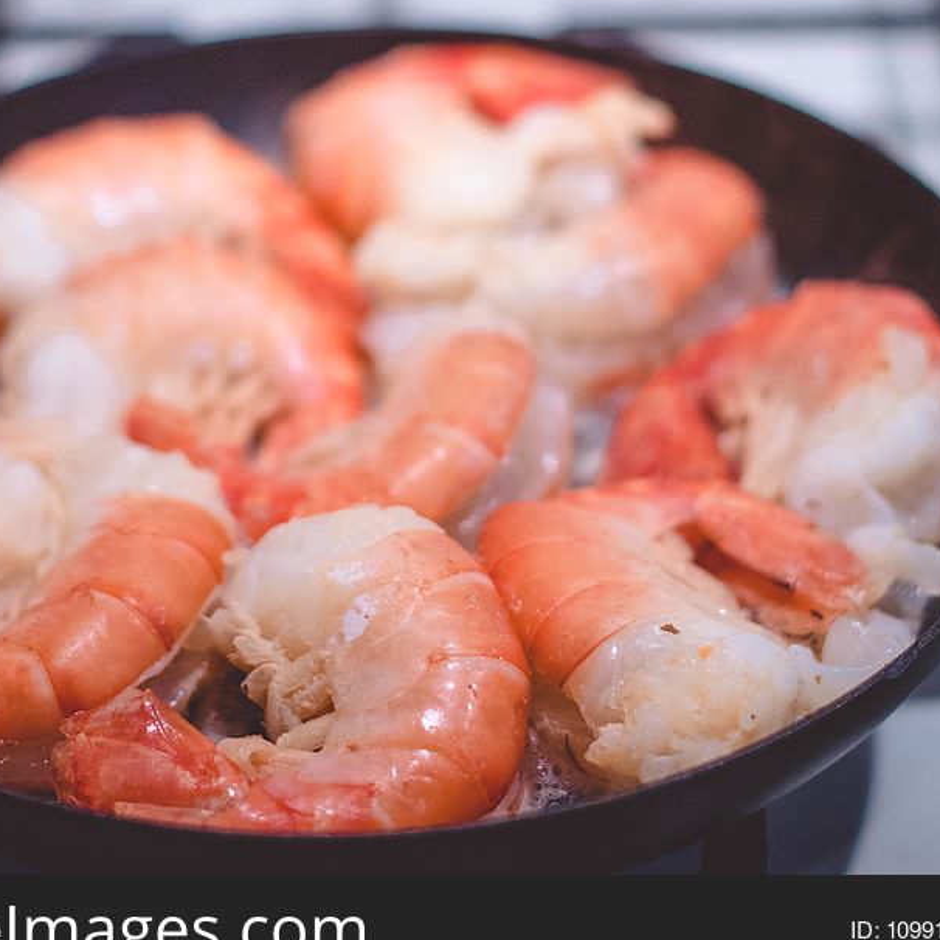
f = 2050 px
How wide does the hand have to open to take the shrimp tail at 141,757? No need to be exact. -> 20 millimetres
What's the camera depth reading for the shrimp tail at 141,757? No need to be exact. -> 365 millimetres
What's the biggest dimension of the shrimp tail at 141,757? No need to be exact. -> 34 millimetres
